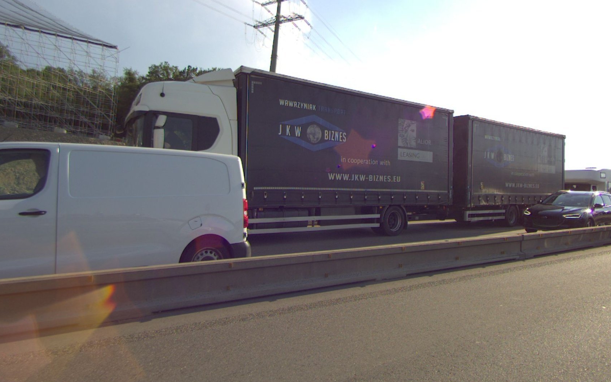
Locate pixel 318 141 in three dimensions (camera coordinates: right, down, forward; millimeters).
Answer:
(347, -1255, 9278)

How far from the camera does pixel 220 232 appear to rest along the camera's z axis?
5.14 metres

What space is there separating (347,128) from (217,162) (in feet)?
17.5

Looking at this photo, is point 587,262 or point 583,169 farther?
point 583,169

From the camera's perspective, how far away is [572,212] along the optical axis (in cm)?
1158

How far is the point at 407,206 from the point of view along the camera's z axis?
1240 cm

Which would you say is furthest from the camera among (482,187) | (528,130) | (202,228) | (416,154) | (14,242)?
(528,130)

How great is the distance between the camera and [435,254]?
6.56 metres

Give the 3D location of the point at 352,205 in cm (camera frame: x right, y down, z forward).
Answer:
(144, 44, 1108)

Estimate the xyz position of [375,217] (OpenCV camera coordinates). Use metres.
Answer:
(2.08, 0.76, 10.66)

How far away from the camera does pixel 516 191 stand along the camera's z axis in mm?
14792

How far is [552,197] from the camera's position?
13.5 metres

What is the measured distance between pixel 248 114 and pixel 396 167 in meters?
4.90

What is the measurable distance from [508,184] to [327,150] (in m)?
9.19

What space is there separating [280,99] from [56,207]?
5.69 meters

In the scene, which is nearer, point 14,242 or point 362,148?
point 14,242

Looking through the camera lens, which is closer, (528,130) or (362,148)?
(362,148)

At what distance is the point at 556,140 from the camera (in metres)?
16.6

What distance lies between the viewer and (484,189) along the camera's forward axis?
13371mm

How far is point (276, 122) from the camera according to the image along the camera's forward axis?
8.60 m

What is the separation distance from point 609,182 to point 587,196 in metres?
10.9

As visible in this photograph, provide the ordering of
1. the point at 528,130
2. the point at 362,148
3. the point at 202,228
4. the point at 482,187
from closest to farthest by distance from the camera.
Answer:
the point at 202,228
the point at 362,148
the point at 482,187
the point at 528,130

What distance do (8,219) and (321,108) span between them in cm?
702
